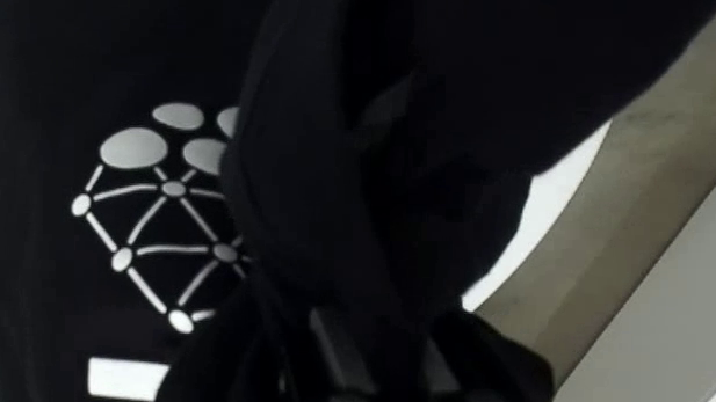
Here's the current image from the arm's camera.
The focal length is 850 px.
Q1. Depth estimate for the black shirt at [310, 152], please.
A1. Around 6.9 in

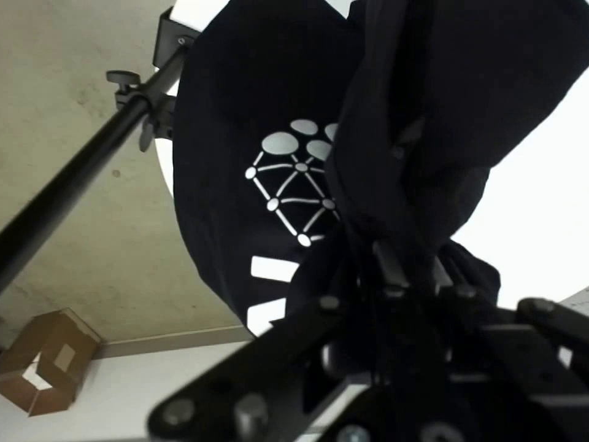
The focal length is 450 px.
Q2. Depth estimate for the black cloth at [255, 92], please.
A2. Around 9.3 in

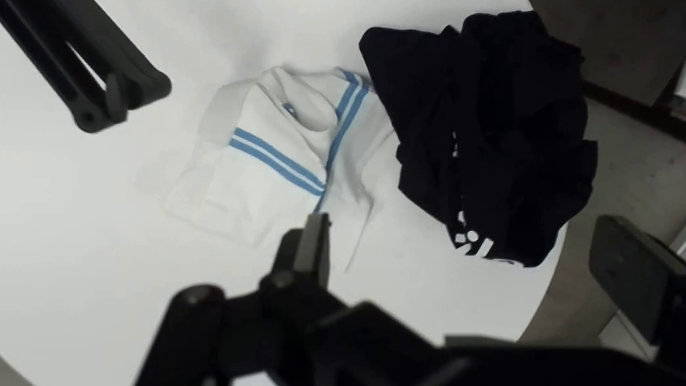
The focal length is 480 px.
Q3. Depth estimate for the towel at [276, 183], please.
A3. Around 23.7 in

